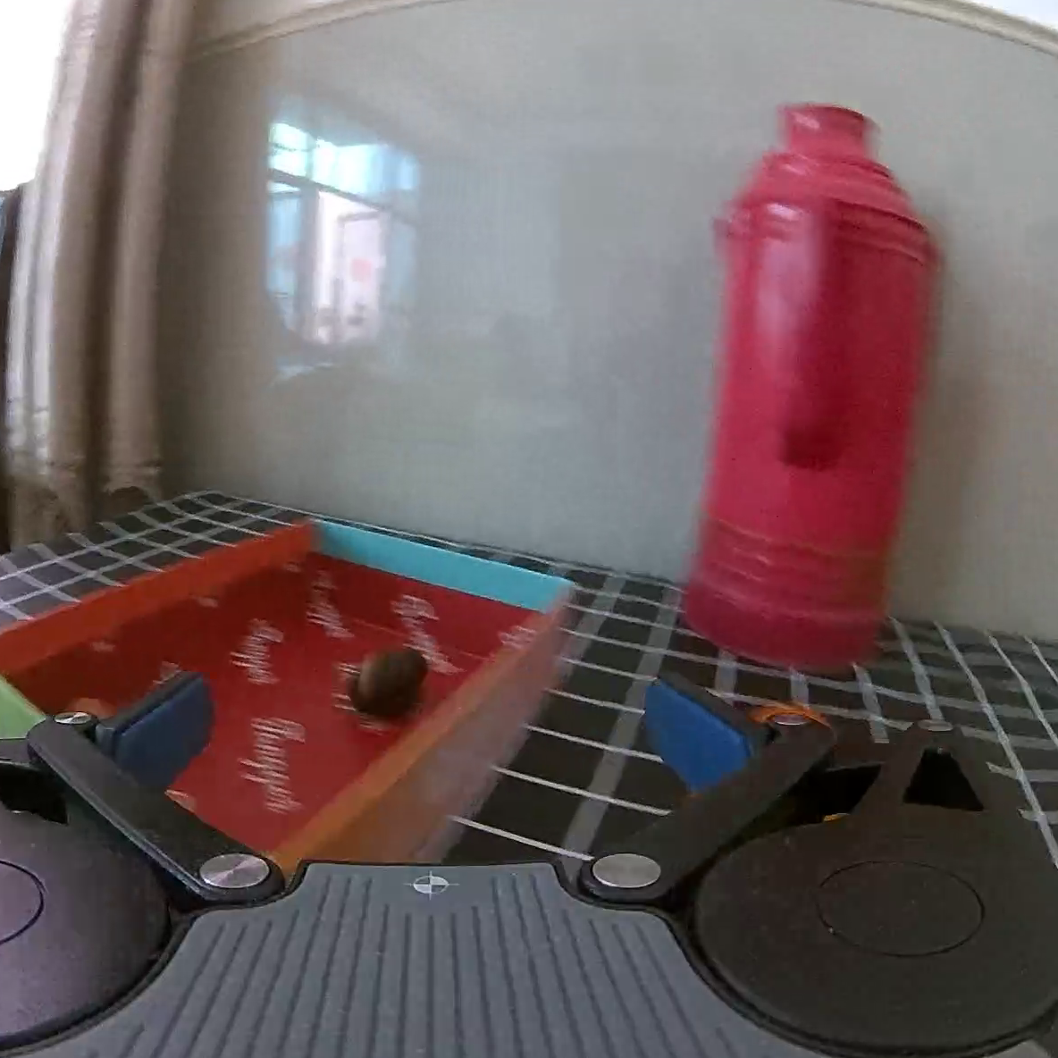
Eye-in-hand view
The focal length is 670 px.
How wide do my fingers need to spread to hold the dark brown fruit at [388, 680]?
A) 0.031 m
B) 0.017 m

A

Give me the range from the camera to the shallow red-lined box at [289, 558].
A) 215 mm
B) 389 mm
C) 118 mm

B

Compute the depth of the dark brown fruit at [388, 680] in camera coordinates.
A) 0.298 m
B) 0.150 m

A

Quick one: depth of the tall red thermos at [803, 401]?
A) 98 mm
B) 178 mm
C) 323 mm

C

